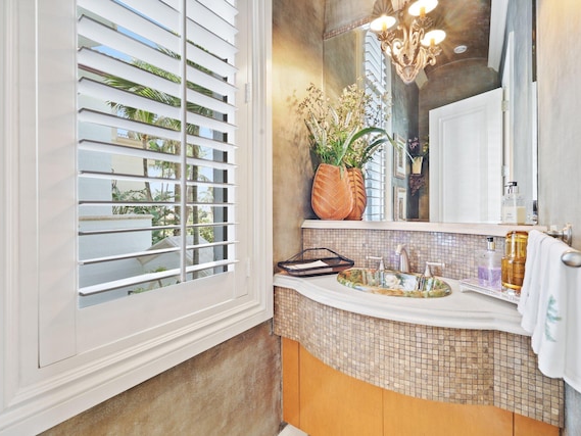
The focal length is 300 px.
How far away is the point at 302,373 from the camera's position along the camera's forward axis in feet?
4.42

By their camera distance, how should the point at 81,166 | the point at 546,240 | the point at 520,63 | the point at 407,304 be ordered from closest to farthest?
the point at 546,240, the point at 81,166, the point at 407,304, the point at 520,63

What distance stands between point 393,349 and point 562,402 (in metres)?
0.42

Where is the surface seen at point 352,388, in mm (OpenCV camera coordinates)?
(247, 672, 1173)

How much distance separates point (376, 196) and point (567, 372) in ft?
3.81

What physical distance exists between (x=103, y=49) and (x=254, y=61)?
570 millimetres

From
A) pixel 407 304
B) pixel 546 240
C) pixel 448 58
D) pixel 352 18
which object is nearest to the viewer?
pixel 546 240

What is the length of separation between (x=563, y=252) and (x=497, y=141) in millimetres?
951

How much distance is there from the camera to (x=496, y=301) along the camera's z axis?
93cm

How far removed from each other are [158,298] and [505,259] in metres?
1.10

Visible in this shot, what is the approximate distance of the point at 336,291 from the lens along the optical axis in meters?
1.09

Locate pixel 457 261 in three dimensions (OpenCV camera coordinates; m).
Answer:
(0.69, 0.18, 1.21)

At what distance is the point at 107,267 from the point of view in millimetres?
868

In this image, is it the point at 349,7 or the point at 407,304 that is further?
the point at 349,7

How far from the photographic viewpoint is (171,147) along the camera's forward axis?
3.30ft

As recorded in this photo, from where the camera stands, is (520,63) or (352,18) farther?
(352,18)

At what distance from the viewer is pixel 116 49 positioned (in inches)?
32.1

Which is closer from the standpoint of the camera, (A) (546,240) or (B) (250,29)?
(A) (546,240)

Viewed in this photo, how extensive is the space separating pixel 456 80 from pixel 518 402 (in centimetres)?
127

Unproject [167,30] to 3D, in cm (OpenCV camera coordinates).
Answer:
(-39, -59, 95)

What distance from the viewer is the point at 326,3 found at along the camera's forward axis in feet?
5.79

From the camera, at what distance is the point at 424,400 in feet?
3.31

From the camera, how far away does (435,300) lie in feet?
3.17
